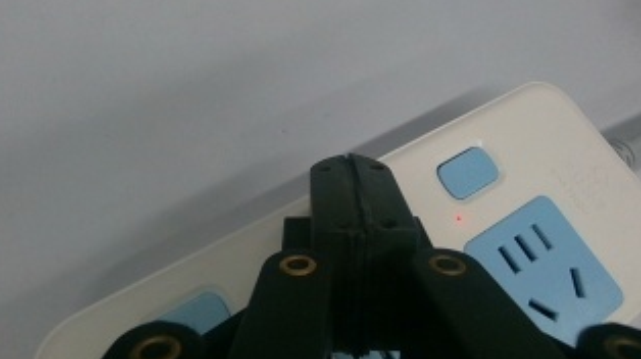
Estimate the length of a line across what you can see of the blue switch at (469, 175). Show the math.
Actual size ≈ 1.1 cm
Edge pixels: (458, 156), (479, 191)
Size in the image = √((479 − 458)² + (191 − 156)²) = 41 px
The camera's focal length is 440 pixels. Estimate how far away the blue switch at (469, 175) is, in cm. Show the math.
Distance from the camera = focal length × actual size ÷ size in the image = 440 × 1.1 ÷ 41 = 11.8 cm
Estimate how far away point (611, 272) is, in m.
0.12
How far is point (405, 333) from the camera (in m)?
0.08
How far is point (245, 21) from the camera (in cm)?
17.1
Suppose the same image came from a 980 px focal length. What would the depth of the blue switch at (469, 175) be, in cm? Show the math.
Distance from the camera = focal length × actual size ÷ size in the image = 980 × 1.1 ÷ 41 = 26.3 cm
